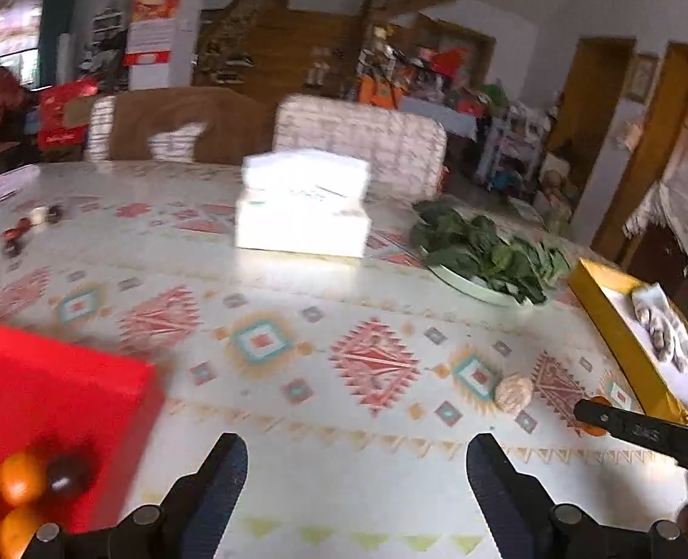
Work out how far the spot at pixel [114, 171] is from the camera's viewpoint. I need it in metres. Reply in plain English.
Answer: Looking through the camera, the spot at pixel [114, 171] is about 0.583 m away.
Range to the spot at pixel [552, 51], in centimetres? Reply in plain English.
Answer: The spot at pixel [552, 51] has a depth from the camera of 339.3 cm.
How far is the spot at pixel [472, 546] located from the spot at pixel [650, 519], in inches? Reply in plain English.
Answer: Taking depth into account, the spot at pixel [472, 546] and the spot at pixel [650, 519] are 7.2 in apart.
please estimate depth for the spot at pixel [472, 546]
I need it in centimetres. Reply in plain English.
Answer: Seen from the camera, the spot at pixel [472, 546] lies at a depth of 16.8 cm.
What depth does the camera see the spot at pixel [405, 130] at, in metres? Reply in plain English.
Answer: The spot at pixel [405, 130] has a depth from the camera of 0.852 m.
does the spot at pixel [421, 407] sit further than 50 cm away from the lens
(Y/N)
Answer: N
